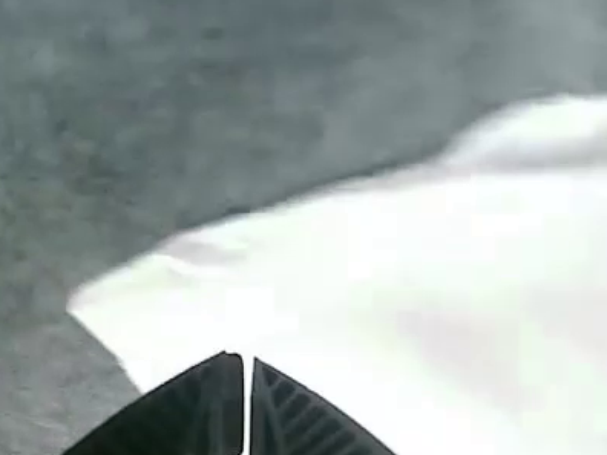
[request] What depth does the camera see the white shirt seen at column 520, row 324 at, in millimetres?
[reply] About 164 millimetres.
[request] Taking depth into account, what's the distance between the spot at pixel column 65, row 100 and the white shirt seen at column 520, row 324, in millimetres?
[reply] roughly 113 millimetres
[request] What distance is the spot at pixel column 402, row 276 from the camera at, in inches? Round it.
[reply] I'd estimate 6 inches.
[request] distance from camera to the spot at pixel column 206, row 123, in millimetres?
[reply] That's 141 millimetres.
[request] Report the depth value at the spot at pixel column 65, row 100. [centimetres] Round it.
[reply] About 14 centimetres.
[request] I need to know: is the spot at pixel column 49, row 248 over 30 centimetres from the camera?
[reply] no
